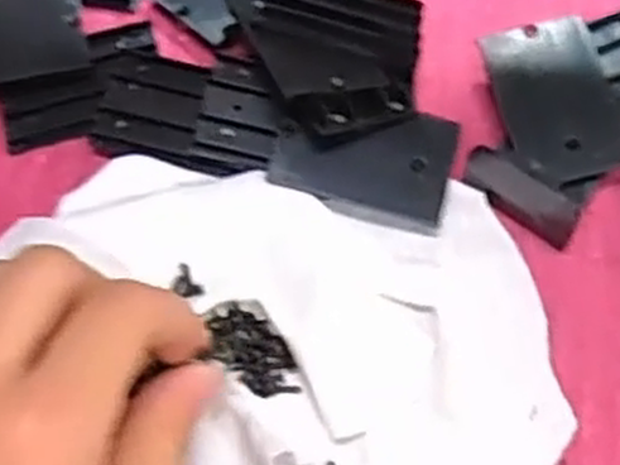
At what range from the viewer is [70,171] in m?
0.332

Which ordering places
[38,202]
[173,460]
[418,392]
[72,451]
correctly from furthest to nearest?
[38,202] → [418,392] → [173,460] → [72,451]

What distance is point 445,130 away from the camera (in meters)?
0.315

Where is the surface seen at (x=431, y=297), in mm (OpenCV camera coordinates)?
(37, 20, 305)

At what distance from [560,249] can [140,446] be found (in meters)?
0.140

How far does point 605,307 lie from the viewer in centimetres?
30.8

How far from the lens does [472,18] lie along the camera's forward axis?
1.126ft

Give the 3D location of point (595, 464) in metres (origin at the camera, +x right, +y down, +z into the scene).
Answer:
(0.084, 0.068, 0.292)

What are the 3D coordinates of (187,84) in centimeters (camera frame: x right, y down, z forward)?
(-3.9, -4.8, 32.4)

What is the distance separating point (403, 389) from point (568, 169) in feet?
0.275

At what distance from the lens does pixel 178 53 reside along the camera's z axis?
341 millimetres

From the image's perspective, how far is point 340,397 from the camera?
11.61 inches

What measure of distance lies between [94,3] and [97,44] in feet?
0.055

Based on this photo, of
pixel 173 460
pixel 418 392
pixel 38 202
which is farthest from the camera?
pixel 38 202

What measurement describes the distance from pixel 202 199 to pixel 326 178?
0.039 metres

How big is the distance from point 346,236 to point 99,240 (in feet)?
0.247

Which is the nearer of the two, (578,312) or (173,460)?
(173,460)

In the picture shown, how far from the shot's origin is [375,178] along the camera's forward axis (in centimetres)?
31.2

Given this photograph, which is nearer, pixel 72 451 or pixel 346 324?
pixel 72 451

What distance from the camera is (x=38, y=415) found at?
22.5 centimetres

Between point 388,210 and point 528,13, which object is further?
point 528,13

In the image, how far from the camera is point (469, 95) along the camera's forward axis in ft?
1.089

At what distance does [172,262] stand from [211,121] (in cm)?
4.5
